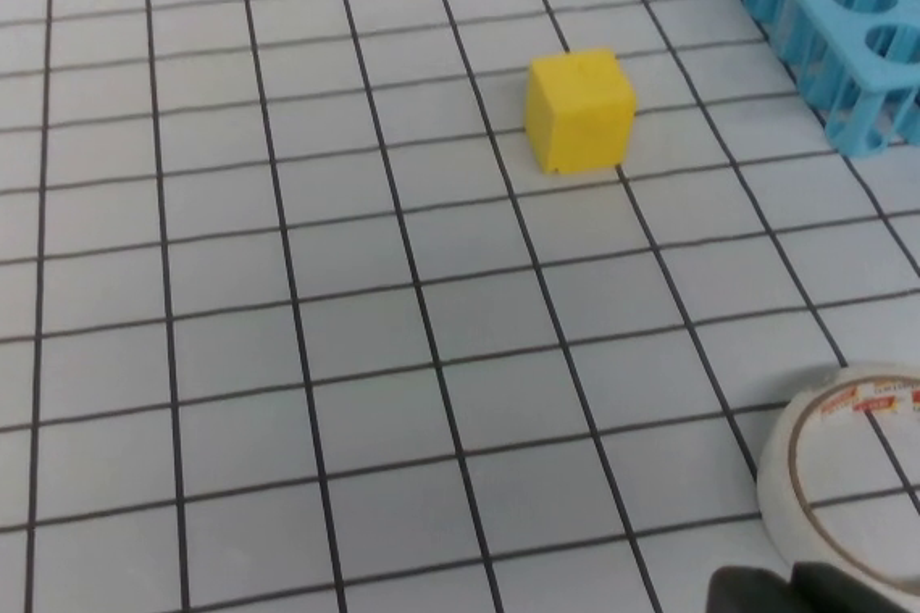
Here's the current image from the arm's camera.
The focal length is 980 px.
(1) Suppose the tape roll is pushed on its right side, camera view. Does it slide toward the yellow cube seen at (581,99)?
(A) no
(B) yes
Solution: (B)
(2) Setting something down next to the tape roll but not between the tape roll and the yellow cube seen at (581,99), which side of the tape roll should it go, right or left?
(A) left
(B) right
Solution: (B)
(3) If the photo is cropped starting at the upper edge, would the tape roll be removed before the yellow cube seen at (581,99)?
(A) no
(B) yes
Solution: (A)
(4) After turning the picture upside down, would the yellow cube seen at (581,99) end up nearer the top edge than the tape roll?
(A) yes
(B) no
Solution: (B)
